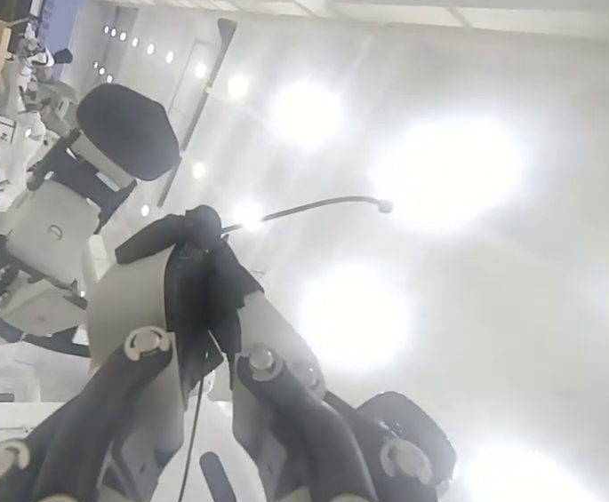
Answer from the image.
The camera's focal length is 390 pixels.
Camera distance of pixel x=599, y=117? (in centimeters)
About 381 cm.

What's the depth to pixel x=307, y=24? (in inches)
About 221 in.

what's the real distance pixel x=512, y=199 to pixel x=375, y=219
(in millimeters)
About 1176 mm.

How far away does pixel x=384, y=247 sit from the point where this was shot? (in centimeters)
About 440 cm.

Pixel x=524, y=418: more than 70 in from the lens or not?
Yes.

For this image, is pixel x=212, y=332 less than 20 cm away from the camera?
Yes.

